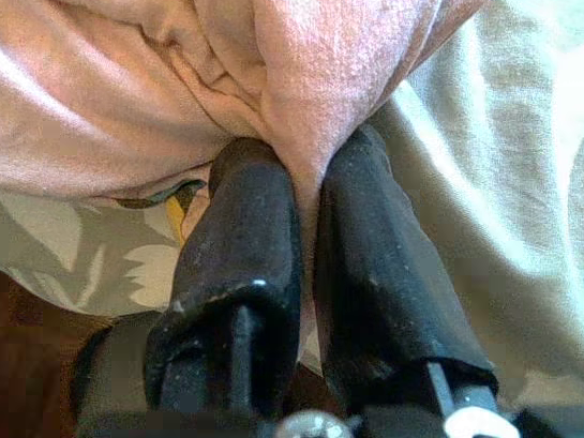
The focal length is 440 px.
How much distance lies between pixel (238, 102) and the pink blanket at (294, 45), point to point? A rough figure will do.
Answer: About 2 cm.
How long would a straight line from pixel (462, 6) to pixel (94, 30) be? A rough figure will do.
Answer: About 7 cm.
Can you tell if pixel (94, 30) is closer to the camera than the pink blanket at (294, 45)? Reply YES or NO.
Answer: NO.
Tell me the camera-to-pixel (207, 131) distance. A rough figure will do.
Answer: About 9 cm.
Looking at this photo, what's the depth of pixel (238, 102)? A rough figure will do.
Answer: About 8 cm.
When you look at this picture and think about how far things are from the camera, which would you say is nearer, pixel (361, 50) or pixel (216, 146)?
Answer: Pixel (361, 50).
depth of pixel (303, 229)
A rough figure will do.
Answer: About 7 cm.
